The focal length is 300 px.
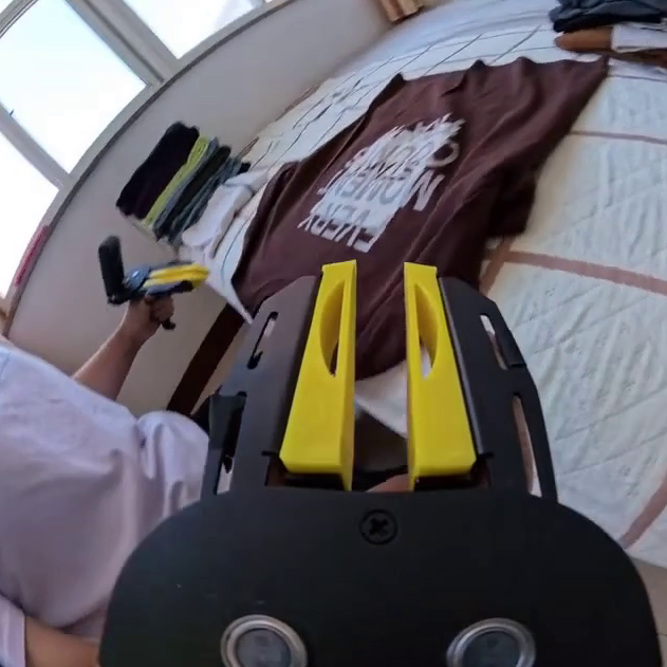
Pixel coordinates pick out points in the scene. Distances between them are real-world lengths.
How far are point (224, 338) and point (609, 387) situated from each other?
4.892ft

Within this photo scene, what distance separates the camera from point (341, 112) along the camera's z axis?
0.584 m

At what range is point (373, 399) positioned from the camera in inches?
9.38

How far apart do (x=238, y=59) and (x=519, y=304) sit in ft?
4.827

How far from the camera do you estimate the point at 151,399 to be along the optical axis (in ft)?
4.417

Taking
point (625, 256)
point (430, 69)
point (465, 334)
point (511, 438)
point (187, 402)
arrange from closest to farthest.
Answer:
point (511, 438) < point (465, 334) < point (625, 256) < point (430, 69) < point (187, 402)

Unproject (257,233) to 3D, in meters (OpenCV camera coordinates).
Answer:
(-0.126, -0.157, 0.455)

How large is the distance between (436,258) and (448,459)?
0.189 meters

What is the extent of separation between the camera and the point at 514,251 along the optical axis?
0.183m

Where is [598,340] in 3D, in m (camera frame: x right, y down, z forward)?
(0.150, 0.008, 0.125)

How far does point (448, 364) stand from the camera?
0.076 metres

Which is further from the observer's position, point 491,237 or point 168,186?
point 168,186

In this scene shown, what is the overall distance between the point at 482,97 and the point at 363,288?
33.3 cm

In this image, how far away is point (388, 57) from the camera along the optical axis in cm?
71.7

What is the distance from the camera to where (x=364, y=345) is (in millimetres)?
247

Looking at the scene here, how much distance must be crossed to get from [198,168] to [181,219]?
154 millimetres

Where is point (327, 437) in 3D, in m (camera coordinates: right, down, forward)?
(-0.002, 0.024, 0.068)

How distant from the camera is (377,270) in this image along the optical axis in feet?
0.850

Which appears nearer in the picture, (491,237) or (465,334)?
(465,334)

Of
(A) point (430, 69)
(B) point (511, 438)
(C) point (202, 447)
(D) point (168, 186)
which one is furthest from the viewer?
(D) point (168, 186)

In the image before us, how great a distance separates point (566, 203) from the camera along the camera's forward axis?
165 millimetres

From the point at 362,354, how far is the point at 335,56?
1.605m

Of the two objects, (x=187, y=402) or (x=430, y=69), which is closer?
(x=430, y=69)
